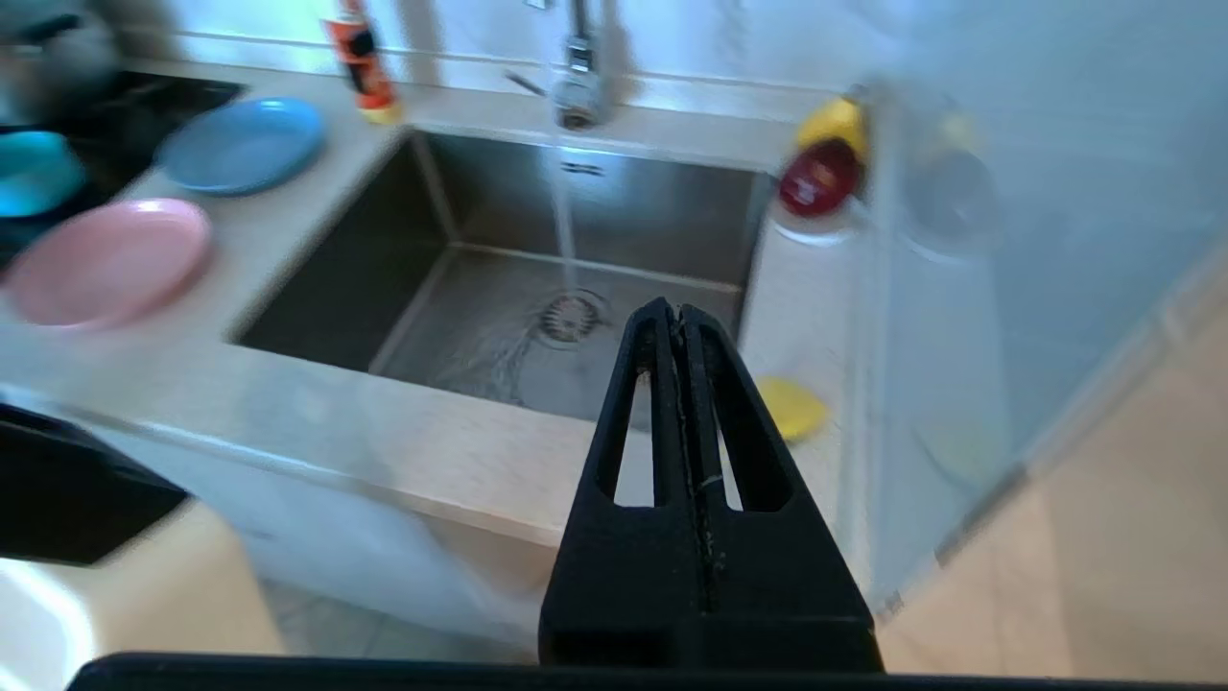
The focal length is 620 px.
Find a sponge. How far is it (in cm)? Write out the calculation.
Location: (791, 408)
Edges: (782, 378), (812, 437)
Span in pixels = sqrt((812 - 782)^2 + (437 - 378)^2) = 66 px
Physical span: about 6.1 cm
Distance from the camera = focal length * physical span / span in pixels = 620 * 6.1 / 66 = 57.3 cm
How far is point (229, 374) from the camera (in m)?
0.594
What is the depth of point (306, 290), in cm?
73.7
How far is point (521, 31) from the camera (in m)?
0.830
